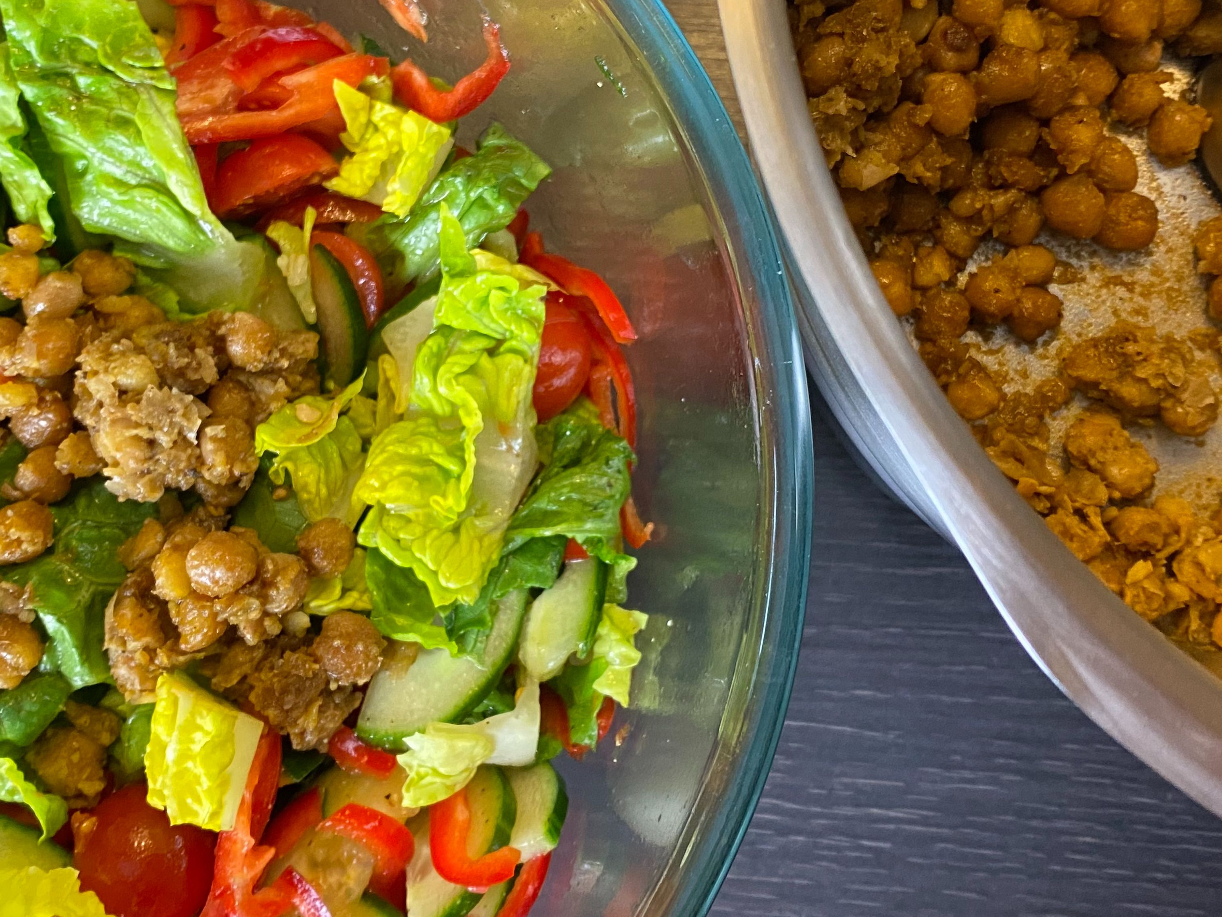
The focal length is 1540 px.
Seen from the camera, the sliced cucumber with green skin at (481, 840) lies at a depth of 27 cm.
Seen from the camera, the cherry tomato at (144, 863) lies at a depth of 27 cm.
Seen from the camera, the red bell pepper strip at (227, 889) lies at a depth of 26 cm.
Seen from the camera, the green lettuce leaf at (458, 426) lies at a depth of 27 cm.
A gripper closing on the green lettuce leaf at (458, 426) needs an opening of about 3 cm.
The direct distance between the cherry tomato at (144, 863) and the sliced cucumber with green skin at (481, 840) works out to 6 cm.
